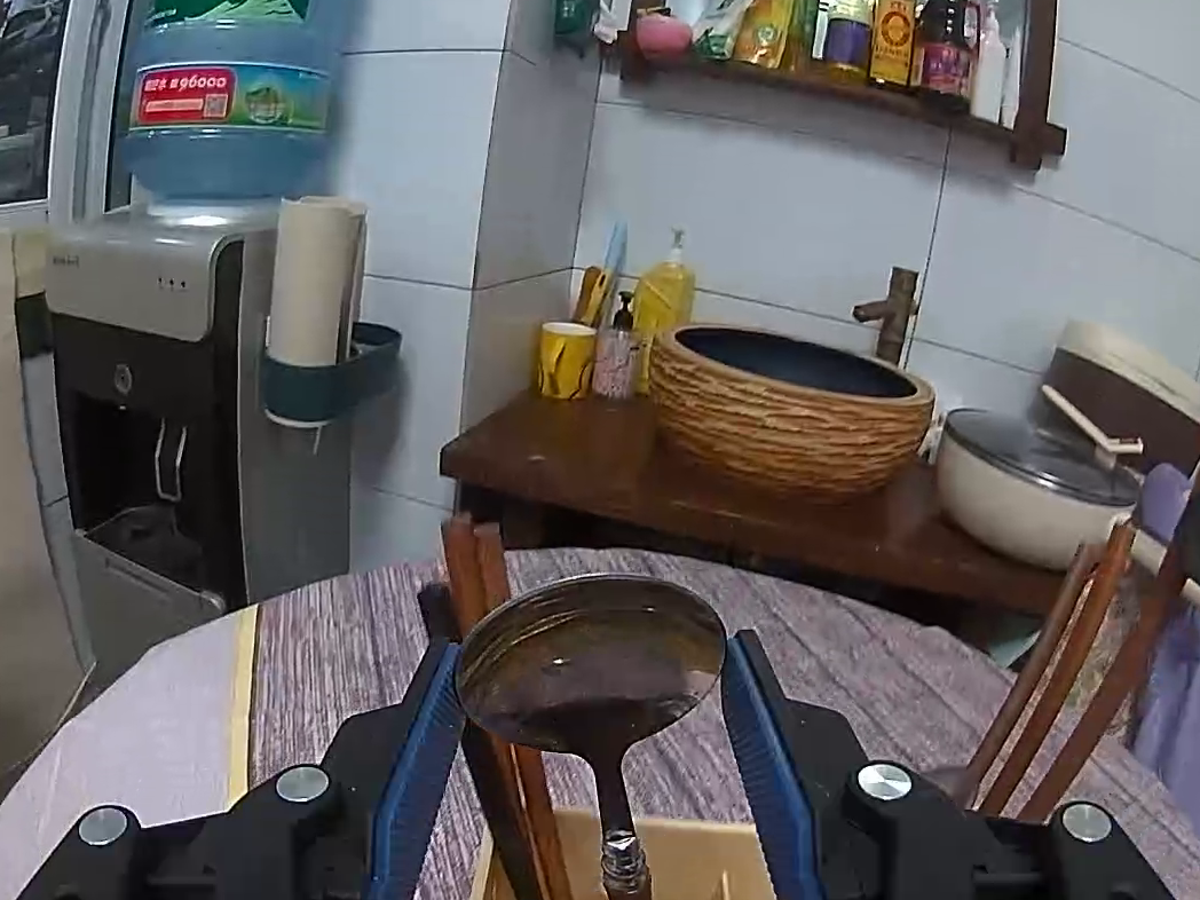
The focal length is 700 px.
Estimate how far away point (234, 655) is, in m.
0.42
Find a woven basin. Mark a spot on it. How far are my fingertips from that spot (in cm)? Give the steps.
Where the fingertips would meet: at (591, 653), depth: about 13.1 cm
Woven basin: at (778, 411), depth: about 74.4 cm
Forward = object depth - fingertip depth = 74.4 - 13.1 = 61.3 cm
Right of the fingertips: about 20.1 cm
Down from the fingertips: about -9.9 cm
Total distance = sqrt(forward^2 + right^2 + down^2) = sqrt(61.3^2 + 20.1^2 + (-9.9)^2) = 65.3 cm
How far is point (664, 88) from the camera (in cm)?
104.2
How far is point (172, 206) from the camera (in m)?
0.66
